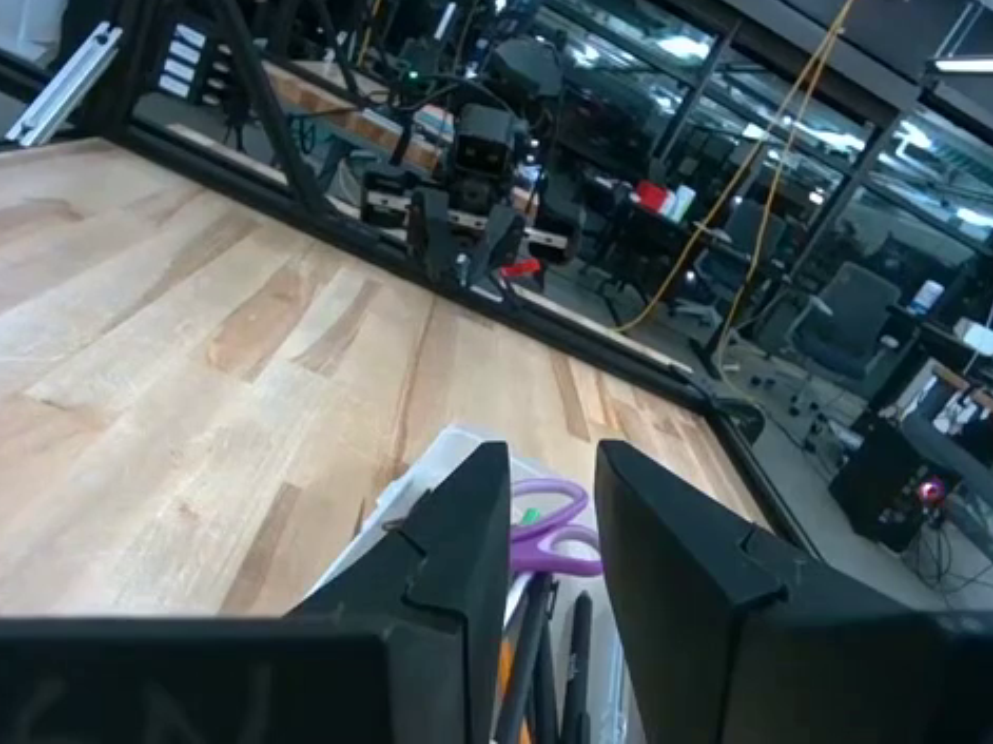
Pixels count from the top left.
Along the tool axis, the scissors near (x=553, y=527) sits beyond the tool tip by 236 millimetres.
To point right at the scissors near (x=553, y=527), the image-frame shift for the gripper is down.
